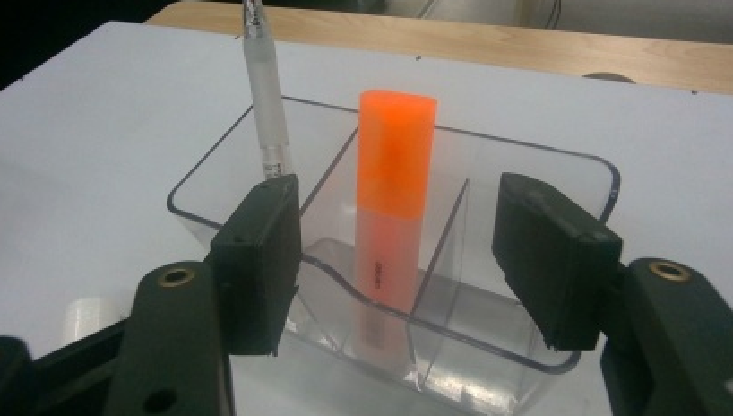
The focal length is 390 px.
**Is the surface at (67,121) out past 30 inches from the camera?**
No.

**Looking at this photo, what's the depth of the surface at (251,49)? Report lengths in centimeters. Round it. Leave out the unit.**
14

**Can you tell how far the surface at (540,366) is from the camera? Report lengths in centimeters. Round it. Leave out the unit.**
8

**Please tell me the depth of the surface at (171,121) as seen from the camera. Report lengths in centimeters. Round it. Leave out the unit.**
33

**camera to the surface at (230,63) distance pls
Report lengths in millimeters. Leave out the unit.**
375

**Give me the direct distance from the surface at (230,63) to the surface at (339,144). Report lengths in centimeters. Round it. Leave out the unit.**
28

